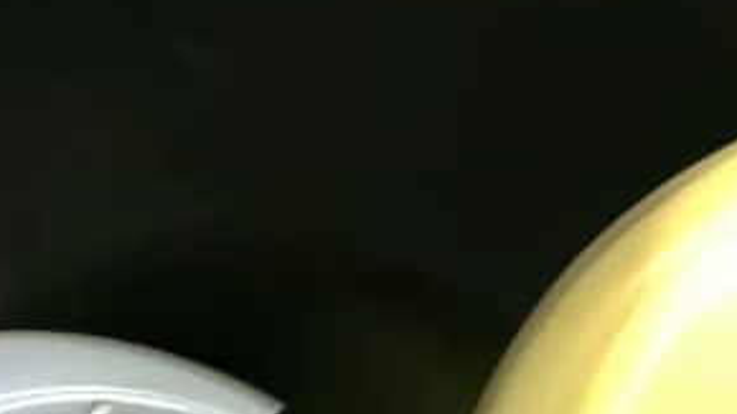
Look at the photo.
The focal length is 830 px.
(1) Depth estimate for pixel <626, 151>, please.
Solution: I'd estimate 13.6 cm.
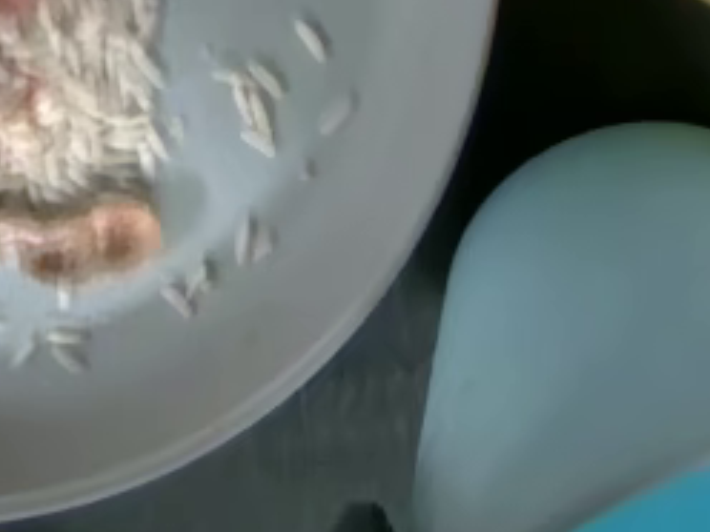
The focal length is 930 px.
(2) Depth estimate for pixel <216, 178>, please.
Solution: I'd estimate 14.9 cm.
